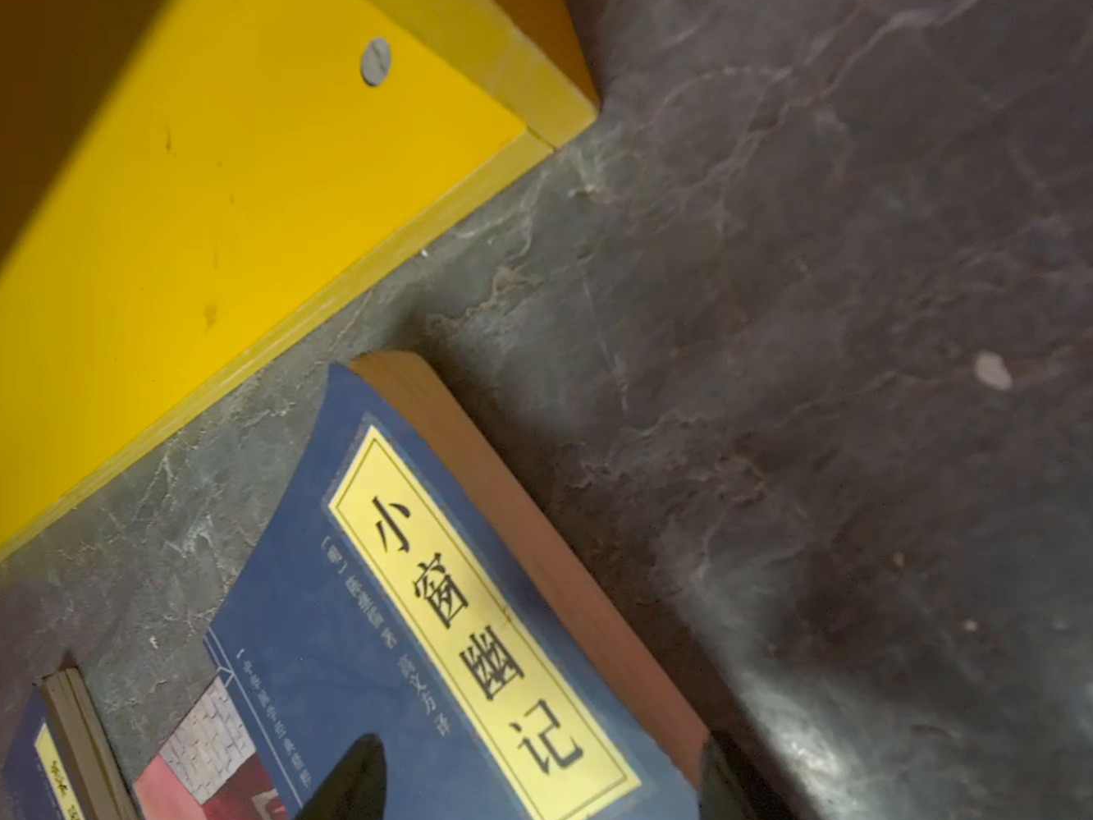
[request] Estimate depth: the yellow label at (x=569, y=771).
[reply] 0.116m
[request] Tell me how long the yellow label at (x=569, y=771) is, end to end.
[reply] 0.092m
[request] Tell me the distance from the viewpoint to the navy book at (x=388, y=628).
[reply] 0.140m
